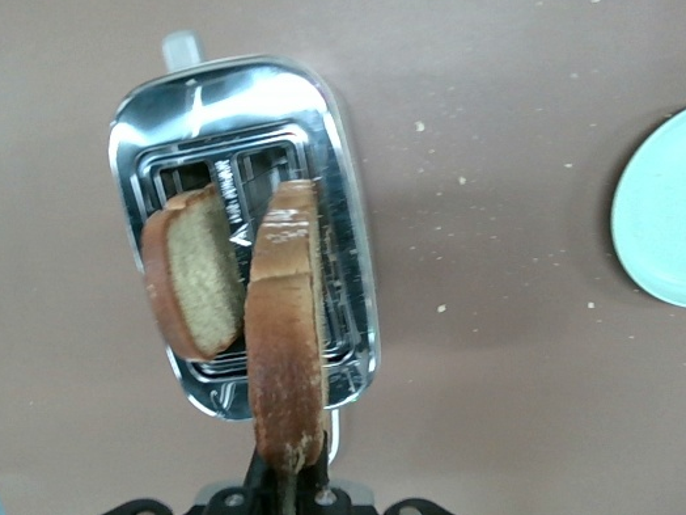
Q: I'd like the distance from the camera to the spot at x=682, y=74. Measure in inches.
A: About 18.3 in
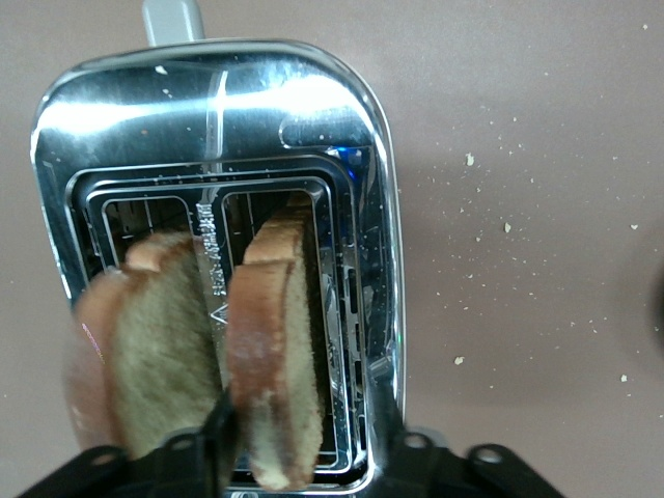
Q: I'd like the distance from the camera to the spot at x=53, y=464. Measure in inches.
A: About 18.8 in
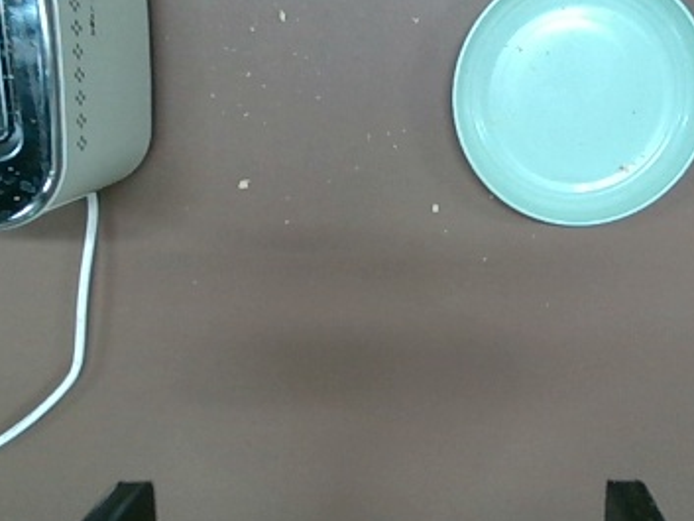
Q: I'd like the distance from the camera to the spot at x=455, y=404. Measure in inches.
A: About 25.6 in
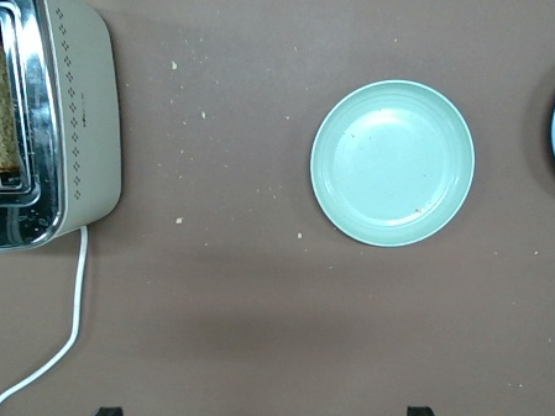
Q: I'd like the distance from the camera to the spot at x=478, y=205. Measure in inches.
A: About 23.8 in
